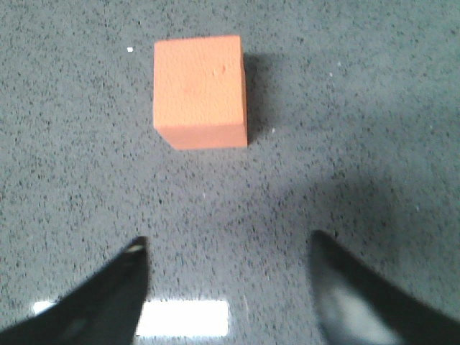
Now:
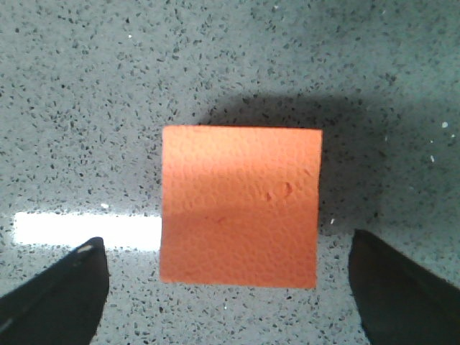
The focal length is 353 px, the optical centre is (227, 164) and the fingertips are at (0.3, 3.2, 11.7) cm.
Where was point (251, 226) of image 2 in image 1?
[204, 91]
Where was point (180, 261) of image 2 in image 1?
[165, 113]
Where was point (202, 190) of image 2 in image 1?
[176, 74]
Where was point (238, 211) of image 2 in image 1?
[197, 84]
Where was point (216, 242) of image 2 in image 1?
[185, 101]
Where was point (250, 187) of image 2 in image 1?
[203, 70]
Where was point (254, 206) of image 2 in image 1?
[206, 80]
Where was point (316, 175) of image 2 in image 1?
[238, 59]
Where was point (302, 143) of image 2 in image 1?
[229, 43]
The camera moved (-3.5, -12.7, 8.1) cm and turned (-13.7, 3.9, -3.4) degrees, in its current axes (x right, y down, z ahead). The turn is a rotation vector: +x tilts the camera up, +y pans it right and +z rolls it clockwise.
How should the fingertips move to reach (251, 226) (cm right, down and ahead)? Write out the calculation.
Same point in image 1: (204, 91)
Lens distortion: small
With the camera's turn undone = (204, 91) rotated by (13.7, -3.9, 3.4) degrees = (184, -6)
Disparity in y = -6 - 226 = -232 px
Pixels from centre = -6 - 164 = -170 px
Depth = (focal length × move down - pixels from centre × move ahead) / disparity = (353 × (-12.7) - (-170) × 8.1) / (-232) = (-4483.1 - (-1377)) / (-232) = -3106.1 / (-232) = 13.4 cm
Right of the camera = (x - centre x) × depth / focal length = (251 - 227) × 13.4 / 353 = 0.9 cm
Down from the camera = (y - centre y) × depth / focal length = (226 - 164) × 13.4 / 353 = 2.4 cm
From the fingertips = (right, down, depth) - fingertips = (0.9, 2.4, 13.4) - (0.3, 3.2, 11.7) = (0.6, -0.8, 1.7) cm
Between the fingers? no
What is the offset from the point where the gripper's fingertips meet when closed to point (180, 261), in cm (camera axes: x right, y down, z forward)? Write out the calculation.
Same point in image 1: (165, 113)
Lens distortion: small
With the camera's turn undone = (165, 113) rotated by (13.7, -3.9, 3.4) degrees = (141, 16)
Disparity in y = 16 - 261 = -245 px
Pixels from centre = 16 - 164 = -148 px
Depth = (focal length × move down - pixels from centre × move ahead) / disparity = (353 × (-12.7) - (-148) × 8.1) / (-245) = (-4483.1 - (-1198.8)) / (-245) = -3284.3 / (-245) = 13.4 cm
Right of the camera = (x - centre x) × depth / focal length = (180 - 227) × 13.4 / 353 = -1.8 cm
Down from the camera = (y - centre y) × depth / focal length = (261 - 164) × 13.4 / 353 = 3.7 cm
From the fingertips = (right, down, depth) - fingertips = (-1.8, 3.7, 13.4) - (0.3, 3.2, 11.7) = (-2.1, 0.5, 1.7) cm
Between the fingers? maybe
